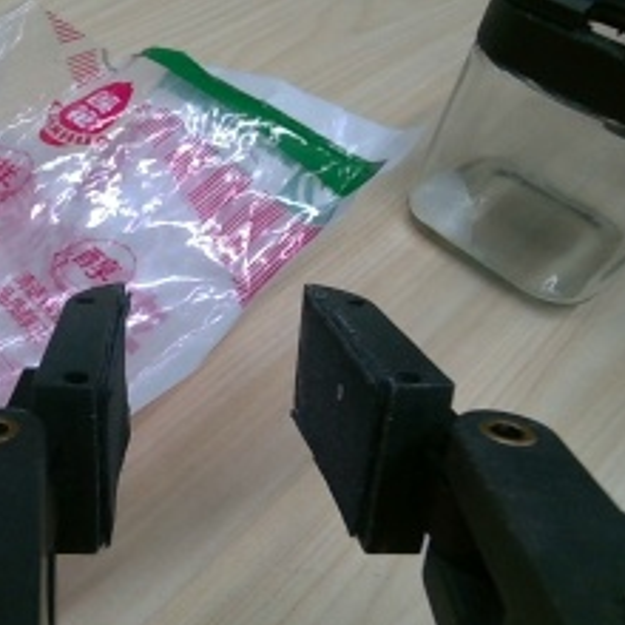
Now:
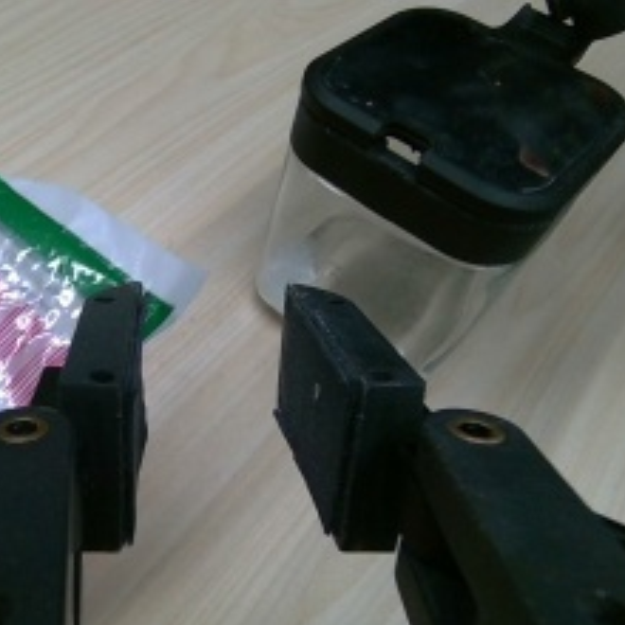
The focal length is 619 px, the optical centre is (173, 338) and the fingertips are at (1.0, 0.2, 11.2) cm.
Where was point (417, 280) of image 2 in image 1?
[587, 194]
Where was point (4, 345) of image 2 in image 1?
[210, 198]
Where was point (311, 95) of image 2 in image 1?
out of view
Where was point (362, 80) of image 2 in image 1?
out of view
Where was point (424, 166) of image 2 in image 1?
out of view
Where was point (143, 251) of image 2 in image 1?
[344, 121]
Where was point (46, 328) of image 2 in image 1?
[251, 186]
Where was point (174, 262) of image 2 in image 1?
[378, 129]
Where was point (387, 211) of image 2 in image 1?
[584, 96]
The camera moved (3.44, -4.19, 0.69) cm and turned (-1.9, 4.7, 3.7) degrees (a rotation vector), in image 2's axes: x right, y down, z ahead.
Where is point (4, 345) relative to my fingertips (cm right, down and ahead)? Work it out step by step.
Match in image 1: (210, 198)
Lens distortion: small
Corrected for the turn = (210, 198) rotated by (1.9, -4.7, -3.7) degrees = (149, 176)
Parallax in y = 176 - 345 = -169 px
Pixels from centre = 176 - 338 = -162 px
Depth = (focal length * move down - pixels from centre * move ahead) / parallax = (619 * (-4.19) - (-162) * 0.69) / (-169) = (-2593.61 - (-111.78)) / (-169) = -2481.83 / (-169) = 14.7 cm
Right of the camera = (x - centre x) * depth / focal length = (4 - 173) * 14.7 / 619 = -4.0 cm
Down from the camera = (y - centre y) * depth / focal length = (345 - 338) * 14.7 / 619 = 0.2 cm
From the fingertips = (right, down, depth) - fingertips = (-4.0, 0.2, 14.7) - (1.0, 0.2, 11.2) = (-5.0, 0.0, 3.5) cm
Between the fingers? no
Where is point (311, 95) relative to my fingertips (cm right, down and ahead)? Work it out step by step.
Match in image 1: out of view, so can't triangulate
Depth by eye: about 15.6 cm
Right of the camera = (x - centre x) * depth / focal length = (311 - 173) * 15.6 / 619 = 3.5 cm
Down from the camera = (y - centre y) * depth / focal length = (95 - 338) * 15.6 / 619 = -6.1 cm
From the fingertips = (right, down, depth) - fingertips = (3.5, -6.1, 15.6) - (1.0, 0.2, 11.2) = (2.5, -6.3, 4.4) cm
Between the fingers? no
